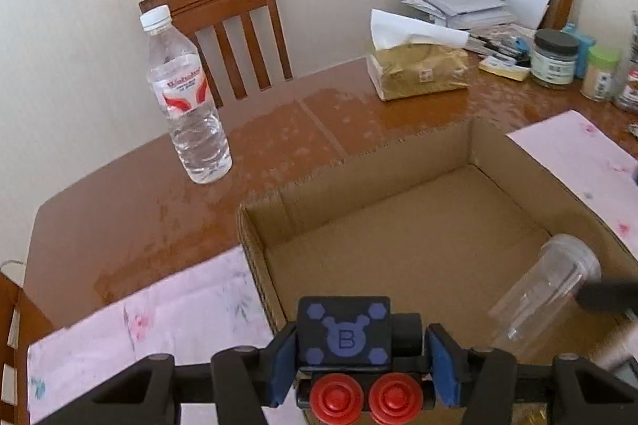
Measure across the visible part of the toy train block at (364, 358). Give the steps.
Physical size: about 4.2 cm
Opposite edges: (364, 296), (365, 411)
Apparent size = sqrt((365 - 364)^2 + (411 - 296)^2) = 115 px
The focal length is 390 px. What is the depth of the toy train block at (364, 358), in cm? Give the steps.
Distance from the camera = focal length * physical size / apparent size = 390 * 4.2 / 115 = 14.2 cm
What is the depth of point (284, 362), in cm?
11.8
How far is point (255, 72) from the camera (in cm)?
109.6
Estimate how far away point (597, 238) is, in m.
0.268
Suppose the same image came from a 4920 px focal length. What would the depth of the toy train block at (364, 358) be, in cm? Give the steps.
Distance from the camera = focal length * physical size / apparent size = 4920 * 4.2 / 115 = 179.7 cm
